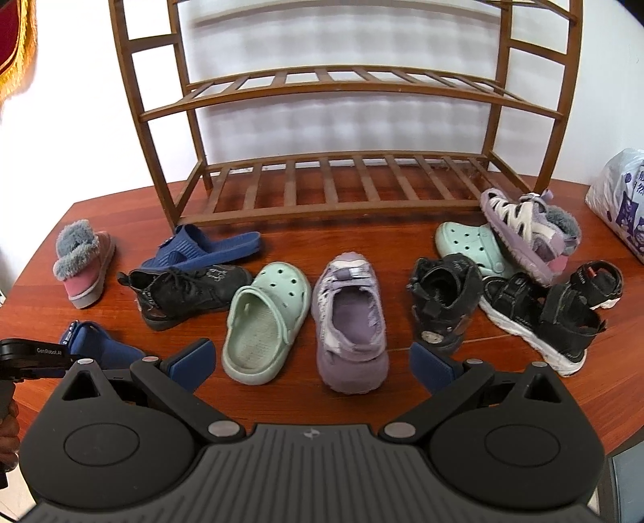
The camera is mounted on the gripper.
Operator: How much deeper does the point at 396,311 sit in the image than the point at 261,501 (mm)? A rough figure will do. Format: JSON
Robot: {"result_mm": 346}
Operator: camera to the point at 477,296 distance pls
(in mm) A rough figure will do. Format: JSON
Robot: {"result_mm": 308}
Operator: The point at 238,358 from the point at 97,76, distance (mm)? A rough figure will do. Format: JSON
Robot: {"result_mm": 729}
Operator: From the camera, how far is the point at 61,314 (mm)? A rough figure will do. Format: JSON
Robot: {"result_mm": 395}
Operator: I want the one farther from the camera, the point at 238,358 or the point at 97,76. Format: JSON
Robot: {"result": "point at 97,76"}
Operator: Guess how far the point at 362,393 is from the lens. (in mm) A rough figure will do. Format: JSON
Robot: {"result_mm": 305}
